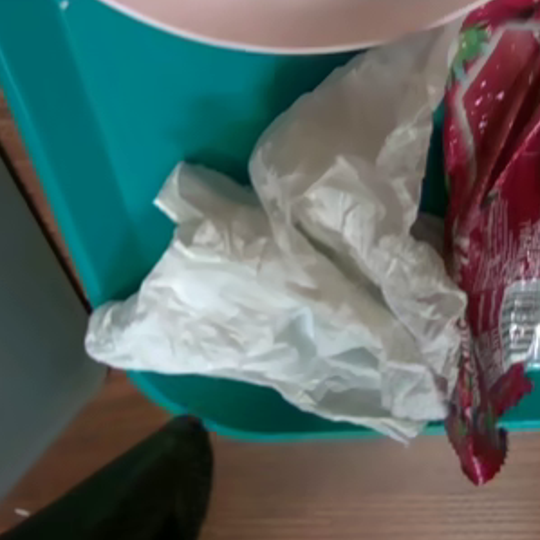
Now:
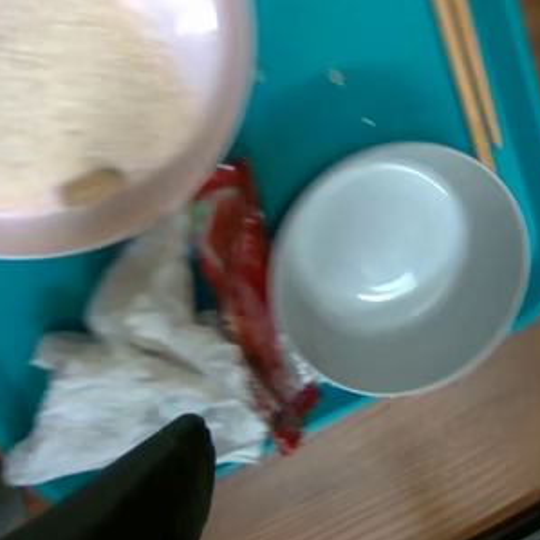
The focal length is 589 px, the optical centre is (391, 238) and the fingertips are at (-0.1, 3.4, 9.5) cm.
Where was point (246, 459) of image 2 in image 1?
[395, 435]
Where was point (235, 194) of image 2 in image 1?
out of view
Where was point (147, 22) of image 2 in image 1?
out of view
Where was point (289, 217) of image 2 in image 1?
out of view
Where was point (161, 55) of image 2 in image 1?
out of view
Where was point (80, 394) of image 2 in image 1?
[205, 272]
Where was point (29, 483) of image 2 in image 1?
[109, 362]
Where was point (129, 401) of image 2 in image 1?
[269, 305]
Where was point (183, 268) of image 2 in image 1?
[427, 136]
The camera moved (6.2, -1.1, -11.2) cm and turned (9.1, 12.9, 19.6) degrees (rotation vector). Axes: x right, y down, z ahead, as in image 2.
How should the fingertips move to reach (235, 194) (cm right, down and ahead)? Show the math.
In image 1: out of view, so can't triangulate
Depth by eye ≈ 26.5 cm
Right of the camera = (x - centre x) · depth / focal length = (235 - 391) · 26.5 / 589 = -7.0 cm
Down from the camera = (y - centre y) · depth / focal length = (194 - 238) · 26.5 / 589 = -2.0 cm
From the fingertips = (right, down, depth) - fingertips = (-7.0, -2.0, 26.5) - (-0.1, 3.4, 9.5) = (-6.9, -5.4, 17.0) cm
Would the fingertips close on that exact spot? no
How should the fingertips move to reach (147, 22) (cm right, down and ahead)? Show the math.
In image 1: out of view, so can't triangulate
Depth by eye ≈ 24.4 cm
Right of the camera = (x - centre x) · depth / focal length = (147 - 391) · 24.4 / 589 = -10.1 cm
Down from the camera = (y - centre y) · depth / focal length = (22 - 238) · 24.4 / 589 = -8.9 cm
From the fingertips = (right, down, depth) - fingertips = (-10.1, -8.9, 24.4) - (-0.1, 3.4, 9.5) = (-10.0, -12.3, 14.9) cm
Would the fingertips close on that exact spot? no
